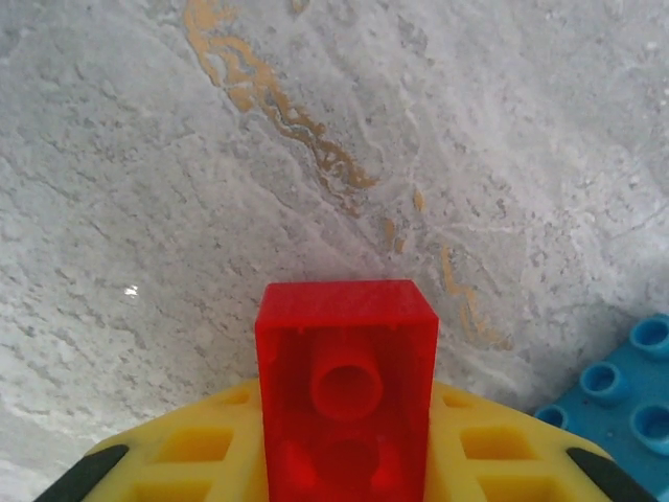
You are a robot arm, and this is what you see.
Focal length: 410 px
### What is the distance between the camera and the blue brick located at (622, 392)?
3.7 inches.

### The small red brick located at (346, 387) — depth?
2.9 inches.

### Calculate the distance from the blue brick located at (622, 392) to the point at (419, 179).
2.7 inches.

### Estimate depth: the point at (20, 321).
3.5 inches.

### Estimate how far the small red brick located at (346, 387) lies from the point at (147, 242) in the physical scene.
2.0 inches.

### So how far away from us is the point at (568, 52) in this picture?
3.3 inches.

### From this vantage point, how far off is the point at (66, 229)?
3.3 inches.

